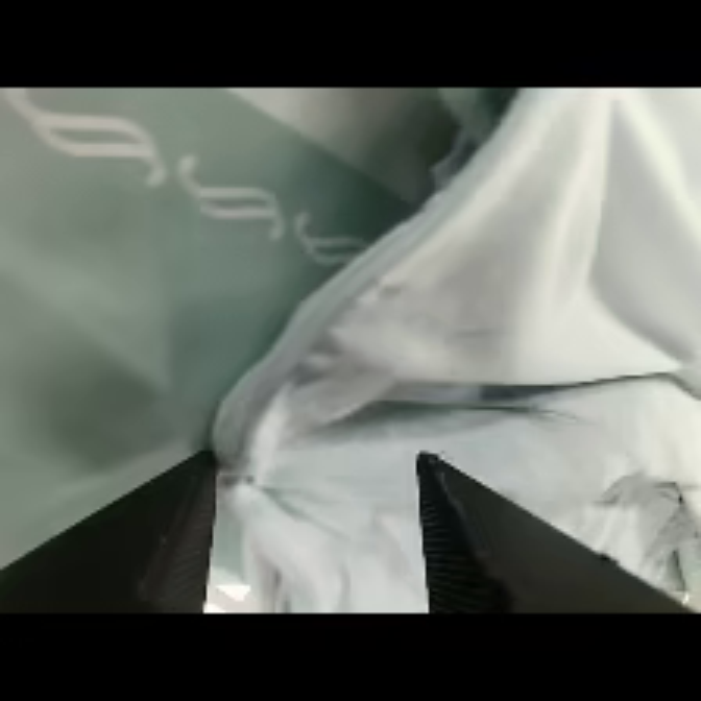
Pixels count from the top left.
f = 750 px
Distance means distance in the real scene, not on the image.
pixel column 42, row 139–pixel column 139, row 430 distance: 62mm.
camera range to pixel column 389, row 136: 180mm.
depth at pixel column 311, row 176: 168mm.
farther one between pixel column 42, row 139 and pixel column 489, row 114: Pixel column 489, row 114.
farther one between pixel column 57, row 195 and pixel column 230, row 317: Pixel column 230, row 317.
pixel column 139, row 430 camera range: 160mm.
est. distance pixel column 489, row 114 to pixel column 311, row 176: 61mm.
